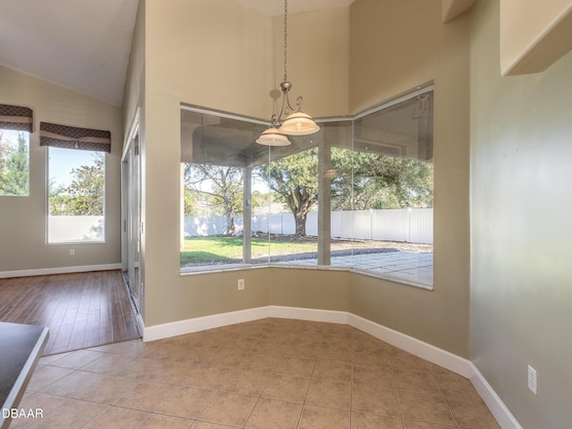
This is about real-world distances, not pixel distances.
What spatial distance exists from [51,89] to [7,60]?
2.40ft

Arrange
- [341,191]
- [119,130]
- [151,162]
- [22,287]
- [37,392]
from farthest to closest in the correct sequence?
[119,130]
[22,287]
[341,191]
[151,162]
[37,392]

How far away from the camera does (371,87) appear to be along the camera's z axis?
10.5 feet

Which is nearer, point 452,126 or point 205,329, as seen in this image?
point 452,126

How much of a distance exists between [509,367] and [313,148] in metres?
2.81

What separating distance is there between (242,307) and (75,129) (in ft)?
17.9

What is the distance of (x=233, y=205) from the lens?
12.3ft

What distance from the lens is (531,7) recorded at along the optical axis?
107 centimetres

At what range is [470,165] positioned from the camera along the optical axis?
7.54 ft

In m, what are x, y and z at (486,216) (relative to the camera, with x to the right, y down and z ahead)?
(1.41, 0.01, 2.06)

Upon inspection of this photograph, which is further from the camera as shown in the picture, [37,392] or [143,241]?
[143,241]

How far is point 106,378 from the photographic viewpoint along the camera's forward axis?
2.30 meters

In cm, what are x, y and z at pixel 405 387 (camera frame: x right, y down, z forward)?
(89, 129, 219)

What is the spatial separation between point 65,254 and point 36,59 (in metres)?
3.64

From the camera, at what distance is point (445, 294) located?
2466mm

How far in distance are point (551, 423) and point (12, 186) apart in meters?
7.84

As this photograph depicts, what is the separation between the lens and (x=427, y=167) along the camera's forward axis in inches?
106

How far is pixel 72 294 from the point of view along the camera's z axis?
467 centimetres

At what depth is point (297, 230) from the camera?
3784mm

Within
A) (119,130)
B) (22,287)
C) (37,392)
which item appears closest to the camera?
(37,392)

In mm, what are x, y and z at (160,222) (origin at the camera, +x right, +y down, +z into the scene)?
(-1281, 79, 3045)

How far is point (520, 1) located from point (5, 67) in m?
7.79

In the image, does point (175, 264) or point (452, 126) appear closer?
point (452, 126)
